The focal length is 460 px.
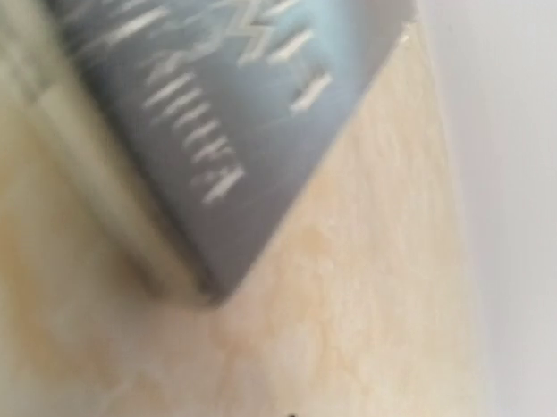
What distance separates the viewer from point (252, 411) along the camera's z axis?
0.135 m

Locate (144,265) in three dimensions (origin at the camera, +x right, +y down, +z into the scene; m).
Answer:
(-0.033, 0.014, 0.108)

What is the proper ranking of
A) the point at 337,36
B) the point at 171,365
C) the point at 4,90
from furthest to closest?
the point at 337,36
the point at 171,365
the point at 4,90

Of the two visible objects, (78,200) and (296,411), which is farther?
(296,411)

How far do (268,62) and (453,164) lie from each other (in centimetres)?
27.6

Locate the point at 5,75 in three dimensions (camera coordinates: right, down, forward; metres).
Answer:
(-0.054, -0.027, 0.080)

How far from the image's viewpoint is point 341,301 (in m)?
0.185

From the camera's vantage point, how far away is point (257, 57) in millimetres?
116

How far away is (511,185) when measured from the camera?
358 millimetres

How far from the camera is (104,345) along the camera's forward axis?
0.097 meters

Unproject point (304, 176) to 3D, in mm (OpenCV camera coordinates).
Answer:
(8, -9, 132)

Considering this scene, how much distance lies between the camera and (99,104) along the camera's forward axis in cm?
8.0

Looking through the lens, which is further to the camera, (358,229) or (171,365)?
(358,229)

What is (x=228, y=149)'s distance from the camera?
10.5 centimetres

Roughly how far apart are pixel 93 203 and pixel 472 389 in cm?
36.8

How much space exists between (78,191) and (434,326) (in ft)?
0.826

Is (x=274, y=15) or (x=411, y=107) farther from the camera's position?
(x=411, y=107)

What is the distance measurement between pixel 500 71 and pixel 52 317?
14.17 inches

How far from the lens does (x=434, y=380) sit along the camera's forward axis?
0.906 feet

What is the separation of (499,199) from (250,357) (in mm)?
309

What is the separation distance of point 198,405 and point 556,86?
0.344 metres

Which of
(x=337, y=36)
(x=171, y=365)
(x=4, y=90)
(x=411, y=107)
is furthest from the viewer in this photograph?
(x=411, y=107)

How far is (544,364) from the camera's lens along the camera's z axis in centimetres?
38.6
